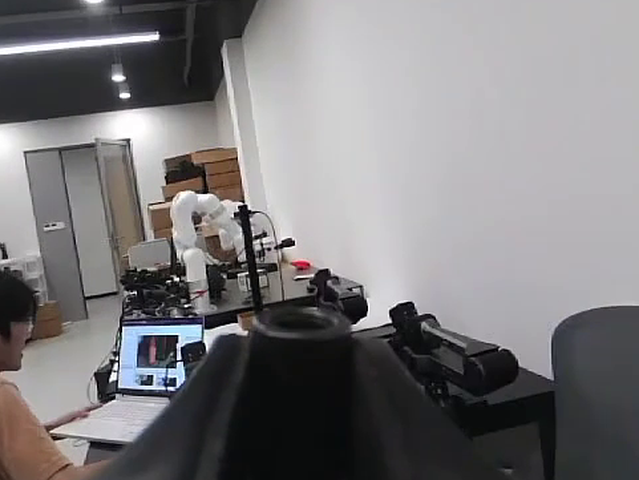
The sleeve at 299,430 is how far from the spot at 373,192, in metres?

Approx. 2.637 m

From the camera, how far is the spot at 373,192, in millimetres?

Approx. 2724 mm

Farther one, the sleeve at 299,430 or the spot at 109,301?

The spot at 109,301

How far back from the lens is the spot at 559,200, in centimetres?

Approx. 153.1 cm

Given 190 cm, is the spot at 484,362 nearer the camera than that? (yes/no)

Yes

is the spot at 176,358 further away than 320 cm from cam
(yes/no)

No

